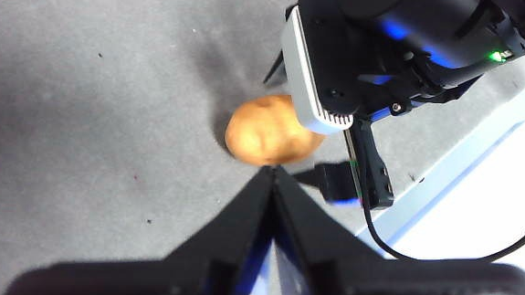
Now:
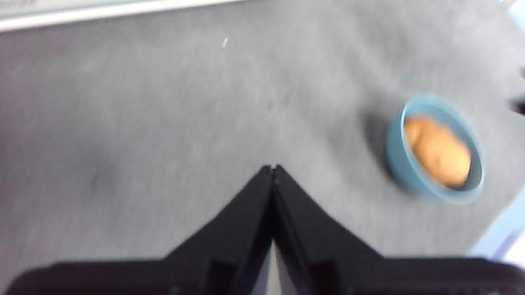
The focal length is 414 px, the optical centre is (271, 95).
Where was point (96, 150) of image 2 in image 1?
[100, 29]
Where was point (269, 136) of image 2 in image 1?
[268, 23]
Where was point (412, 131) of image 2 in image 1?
hidden
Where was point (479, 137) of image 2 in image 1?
hidden
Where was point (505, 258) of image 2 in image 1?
[504, 142]
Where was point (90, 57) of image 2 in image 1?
out of view
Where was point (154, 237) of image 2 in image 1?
[160, 106]
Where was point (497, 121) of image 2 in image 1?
hidden
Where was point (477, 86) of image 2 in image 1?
out of view
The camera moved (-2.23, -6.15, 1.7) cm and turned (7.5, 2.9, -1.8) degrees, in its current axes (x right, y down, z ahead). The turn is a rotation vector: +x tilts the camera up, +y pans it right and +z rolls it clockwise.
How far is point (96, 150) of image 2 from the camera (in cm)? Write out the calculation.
In image 1: (100, 29)
Lens distortion: small
Corrected for the turn = (100, 29) rotated by (-7.5, -2.9, 1.8) degrees = (79, 77)
Disparity in y = 77 - 150 = -73 px
Pixels from centre = 77 - 95 = -18 px
Depth = (focal length * move down - pixels from centre * move ahead) / disparity = (414 * (-6.15) - (-18) * 1.7) / (-73) = (-2546.1 - (-30.6)) / (-73) = -2515.5 / (-73) = 34.5 cm
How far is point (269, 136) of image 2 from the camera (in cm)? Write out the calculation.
In image 1: (268, 23)
Lens distortion: small
Corrected for the turn = (268, 23) rotated by (-7.5, -2.9, 1.8) degrees = (249, 77)
Disparity in y = 77 - 136 = -59 px
Pixels from centre = 77 - 95 = -18 px
Depth = (focal length * move down - pixels from centre * move ahead) / disparity = (414 * (-6.15) - (-18) * 1.7) / (-59) = (-2546.1 - (-30.6)) / (-59) = -2515.5 / (-59) = 42.6 cm
